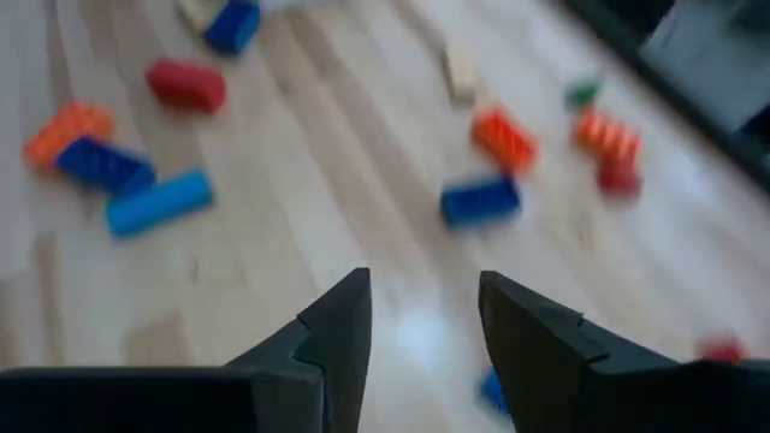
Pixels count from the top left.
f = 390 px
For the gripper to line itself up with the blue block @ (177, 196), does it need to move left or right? left
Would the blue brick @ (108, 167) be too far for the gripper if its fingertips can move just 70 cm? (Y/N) N.
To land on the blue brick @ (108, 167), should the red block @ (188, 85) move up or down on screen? down
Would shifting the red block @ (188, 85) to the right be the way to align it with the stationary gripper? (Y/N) Y.
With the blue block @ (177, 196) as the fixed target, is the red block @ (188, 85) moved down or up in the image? down
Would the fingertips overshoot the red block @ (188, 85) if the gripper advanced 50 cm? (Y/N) Y.
